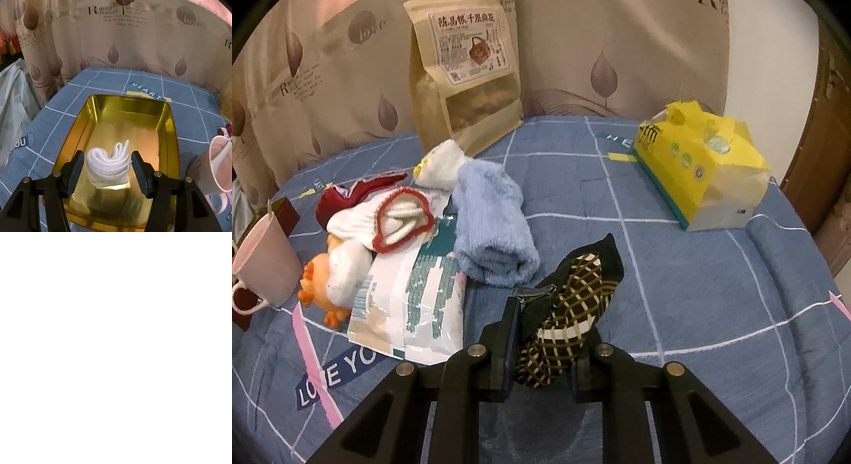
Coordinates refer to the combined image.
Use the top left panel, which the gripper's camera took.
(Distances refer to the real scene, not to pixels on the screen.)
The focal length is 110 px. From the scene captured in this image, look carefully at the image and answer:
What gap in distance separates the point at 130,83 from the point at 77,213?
37.2cm

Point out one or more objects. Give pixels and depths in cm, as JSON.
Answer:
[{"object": "rolled white towel", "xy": [109, 165], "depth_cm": 10.0}]

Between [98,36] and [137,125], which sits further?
[98,36]

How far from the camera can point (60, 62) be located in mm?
410

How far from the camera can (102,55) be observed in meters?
0.425

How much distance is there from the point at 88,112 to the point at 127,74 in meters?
0.257

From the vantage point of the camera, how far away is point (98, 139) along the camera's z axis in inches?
8.41

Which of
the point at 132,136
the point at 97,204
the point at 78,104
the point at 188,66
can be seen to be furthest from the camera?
the point at 188,66

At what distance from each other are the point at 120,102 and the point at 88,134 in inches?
3.87

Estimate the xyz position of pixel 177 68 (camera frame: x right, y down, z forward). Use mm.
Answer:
(256, -198, 372)

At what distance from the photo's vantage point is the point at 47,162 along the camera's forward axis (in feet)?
0.570

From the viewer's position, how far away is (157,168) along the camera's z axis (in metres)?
0.170

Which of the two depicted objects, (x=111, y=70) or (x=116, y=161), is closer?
(x=116, y=161)

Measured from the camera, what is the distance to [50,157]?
0.597ft

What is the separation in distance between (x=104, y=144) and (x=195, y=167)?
0.176 metres

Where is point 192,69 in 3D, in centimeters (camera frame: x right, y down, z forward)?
(32.3, -19.8, 34.3)

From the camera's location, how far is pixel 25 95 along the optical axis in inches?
18.20

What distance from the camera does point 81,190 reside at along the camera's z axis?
0.143m
